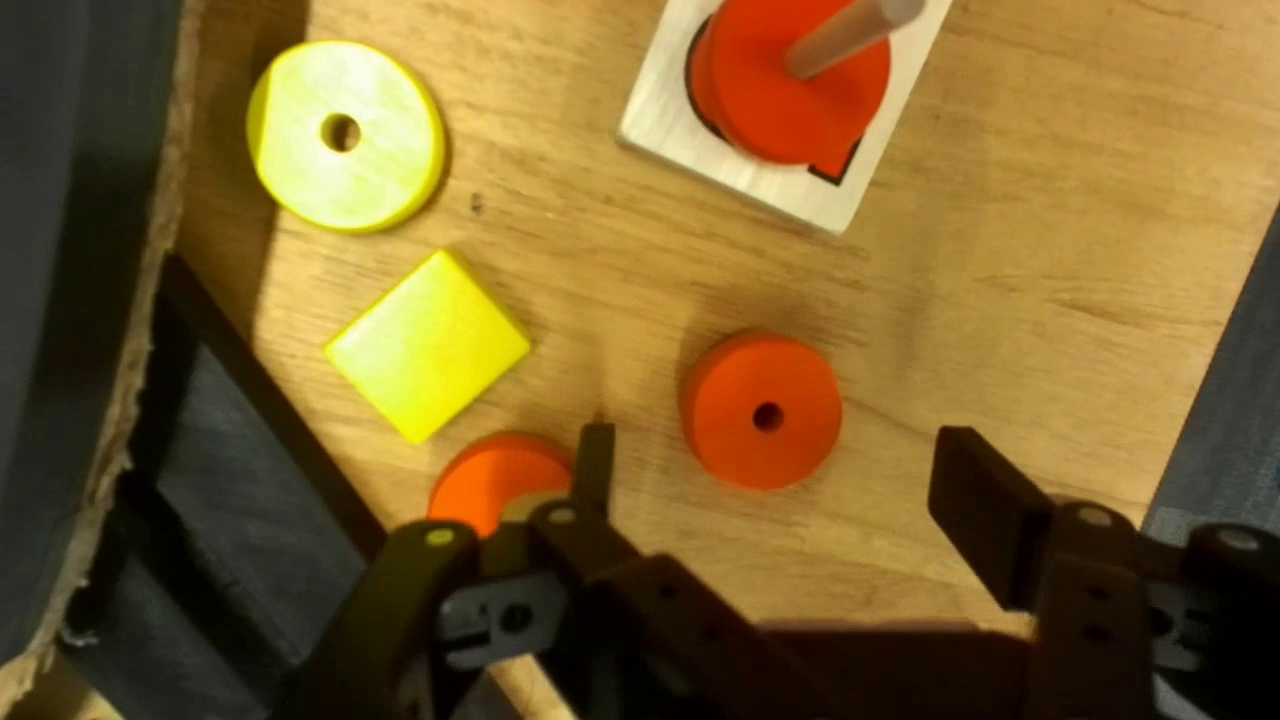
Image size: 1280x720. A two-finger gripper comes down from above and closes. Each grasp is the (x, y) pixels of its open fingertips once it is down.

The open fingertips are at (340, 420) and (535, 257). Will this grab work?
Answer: Yes

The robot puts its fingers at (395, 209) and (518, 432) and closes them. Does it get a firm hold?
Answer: Yes

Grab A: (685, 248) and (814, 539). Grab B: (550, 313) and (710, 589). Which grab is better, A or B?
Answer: A

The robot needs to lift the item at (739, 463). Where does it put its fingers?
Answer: [[666, 484], [844, 317]]

